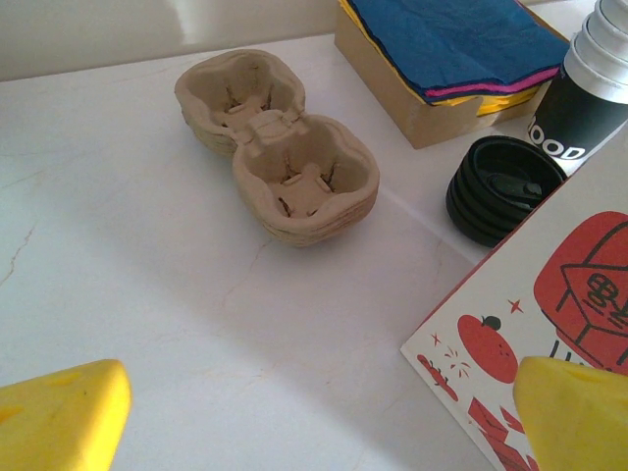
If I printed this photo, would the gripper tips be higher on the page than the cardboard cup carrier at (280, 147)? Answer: No.
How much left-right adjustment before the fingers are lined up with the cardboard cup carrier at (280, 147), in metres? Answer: 0.033m left.
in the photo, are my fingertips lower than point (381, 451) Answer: No.
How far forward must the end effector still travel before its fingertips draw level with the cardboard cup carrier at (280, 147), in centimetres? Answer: 25.8cm.
